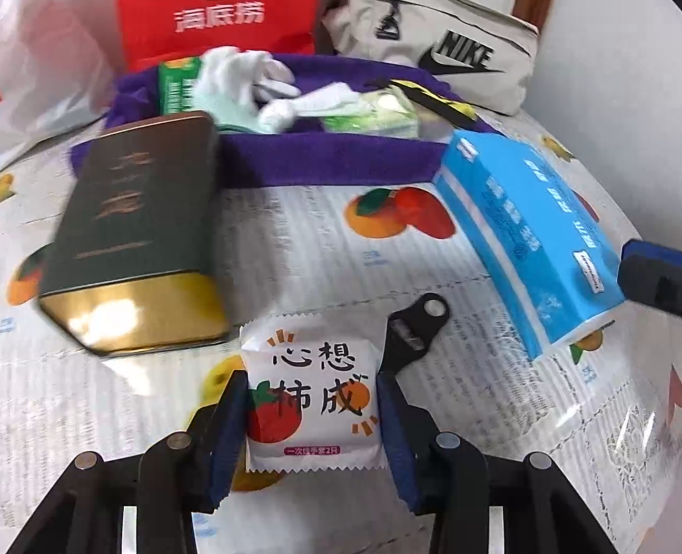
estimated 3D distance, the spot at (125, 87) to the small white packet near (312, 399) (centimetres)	31.4
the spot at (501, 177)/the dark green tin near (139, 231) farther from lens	spot at (501, 177)
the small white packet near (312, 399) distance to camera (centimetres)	10.5
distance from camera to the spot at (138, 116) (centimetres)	20.4
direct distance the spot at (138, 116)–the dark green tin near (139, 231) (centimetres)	18.0
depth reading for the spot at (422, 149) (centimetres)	22.1
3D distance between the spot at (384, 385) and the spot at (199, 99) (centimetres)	22.7
